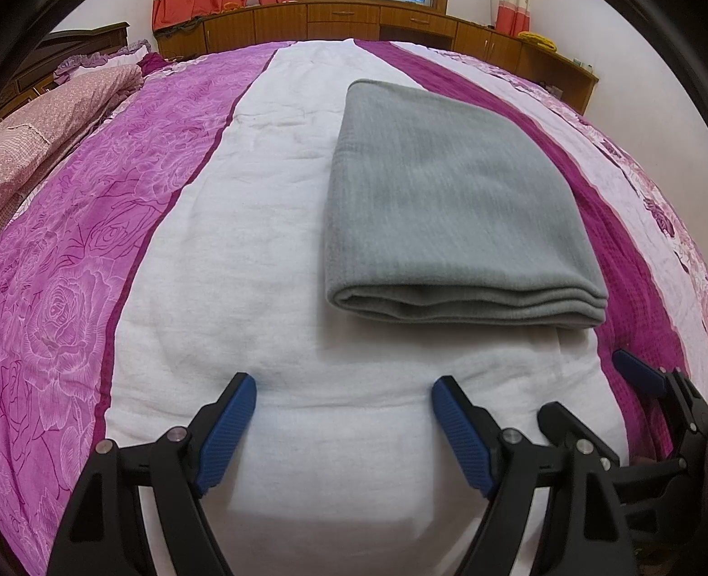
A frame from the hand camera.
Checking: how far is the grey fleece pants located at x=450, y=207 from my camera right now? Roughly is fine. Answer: 0.13 meters
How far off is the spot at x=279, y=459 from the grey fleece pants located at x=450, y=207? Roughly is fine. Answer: 0.13 meters
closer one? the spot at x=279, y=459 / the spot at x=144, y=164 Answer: the spot at x=279, y=459
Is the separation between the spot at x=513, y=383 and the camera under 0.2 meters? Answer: yes
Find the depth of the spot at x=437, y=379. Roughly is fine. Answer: 0.10 meters
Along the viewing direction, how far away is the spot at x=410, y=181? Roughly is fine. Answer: 0.14 meters
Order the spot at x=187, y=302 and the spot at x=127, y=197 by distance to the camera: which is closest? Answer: the spot at x=187, y=302
